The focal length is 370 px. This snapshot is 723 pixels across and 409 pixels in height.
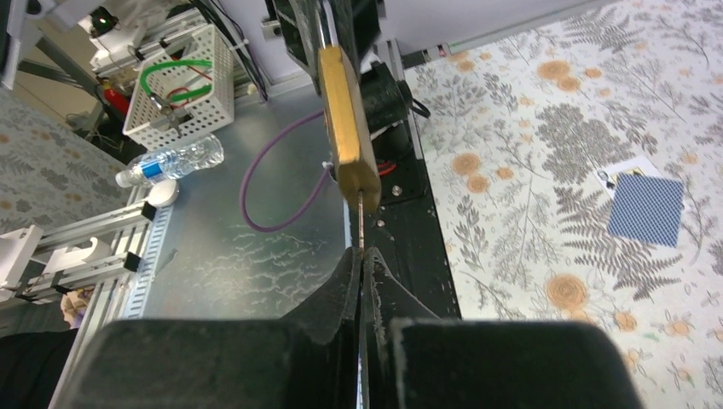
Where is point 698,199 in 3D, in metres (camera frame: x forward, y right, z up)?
(0.401, 0.367, 0.010)

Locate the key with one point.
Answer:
(361, 223)

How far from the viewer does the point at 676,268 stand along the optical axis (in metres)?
0.372

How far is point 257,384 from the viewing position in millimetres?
31

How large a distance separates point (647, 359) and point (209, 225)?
60.8 cm

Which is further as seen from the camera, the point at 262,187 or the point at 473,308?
the point at 262,187

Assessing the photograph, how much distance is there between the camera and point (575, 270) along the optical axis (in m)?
0.402

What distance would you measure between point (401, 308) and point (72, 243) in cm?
85.1

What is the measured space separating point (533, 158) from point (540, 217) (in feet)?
0.309

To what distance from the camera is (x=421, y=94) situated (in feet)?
2.092

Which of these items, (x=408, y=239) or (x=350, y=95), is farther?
(x=408, y=239)

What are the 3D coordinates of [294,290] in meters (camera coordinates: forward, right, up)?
(0.499, -0.095, -0.110)

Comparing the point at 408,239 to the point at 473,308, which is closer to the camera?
the point at 473,308

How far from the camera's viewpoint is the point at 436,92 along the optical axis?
627 mm

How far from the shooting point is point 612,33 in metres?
0.575

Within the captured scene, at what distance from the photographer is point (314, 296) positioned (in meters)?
0.093

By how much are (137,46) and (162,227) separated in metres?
0.784

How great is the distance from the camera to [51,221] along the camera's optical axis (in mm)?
1704
